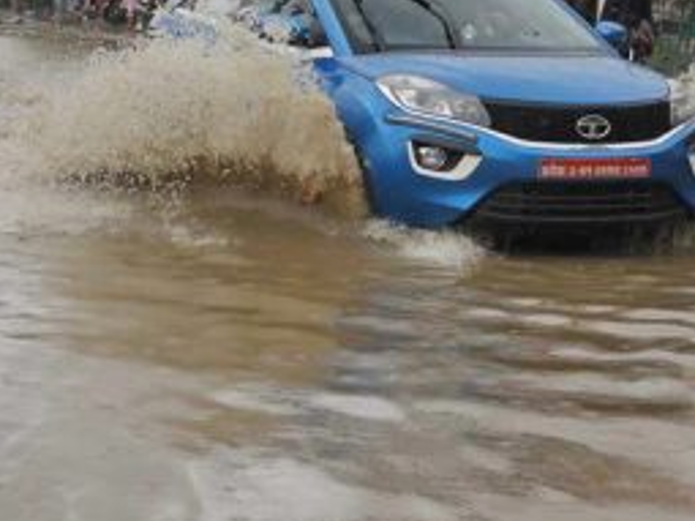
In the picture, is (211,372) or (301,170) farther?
(301,170)

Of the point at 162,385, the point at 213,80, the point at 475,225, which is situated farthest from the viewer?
the point at 213,80

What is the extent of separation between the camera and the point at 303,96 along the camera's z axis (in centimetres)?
944

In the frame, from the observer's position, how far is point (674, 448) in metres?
5.29

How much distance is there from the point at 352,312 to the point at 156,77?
3.73 meters

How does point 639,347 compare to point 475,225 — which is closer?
point 639,347

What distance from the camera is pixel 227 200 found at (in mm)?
10199

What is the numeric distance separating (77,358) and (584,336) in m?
1.87

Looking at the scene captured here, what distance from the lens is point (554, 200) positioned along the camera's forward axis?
861 centimetres

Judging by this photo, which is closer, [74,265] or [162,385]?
[162,385]

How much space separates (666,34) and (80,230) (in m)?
16.7

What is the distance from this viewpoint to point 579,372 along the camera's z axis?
6.28 meters

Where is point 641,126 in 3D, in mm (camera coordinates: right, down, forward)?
(1340, -608, 8803)

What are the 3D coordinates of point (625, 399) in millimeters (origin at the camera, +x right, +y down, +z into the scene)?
(844, 422, 5896)

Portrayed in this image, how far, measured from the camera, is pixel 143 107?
10.6 m

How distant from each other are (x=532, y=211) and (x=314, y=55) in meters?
1.61

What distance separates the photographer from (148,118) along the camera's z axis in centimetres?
1061

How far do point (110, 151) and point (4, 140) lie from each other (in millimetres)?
2087

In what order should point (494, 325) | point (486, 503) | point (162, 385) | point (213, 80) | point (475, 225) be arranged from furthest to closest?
point (213, 80) > point (475, 225) > point (494, 325) > point (162, 385) > point (486, 503)

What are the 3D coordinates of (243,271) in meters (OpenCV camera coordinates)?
(-0.43, 0.04, 8.04)

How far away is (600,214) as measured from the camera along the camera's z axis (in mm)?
8733

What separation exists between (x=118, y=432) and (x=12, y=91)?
14443 mm

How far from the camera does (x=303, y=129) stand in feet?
31.1
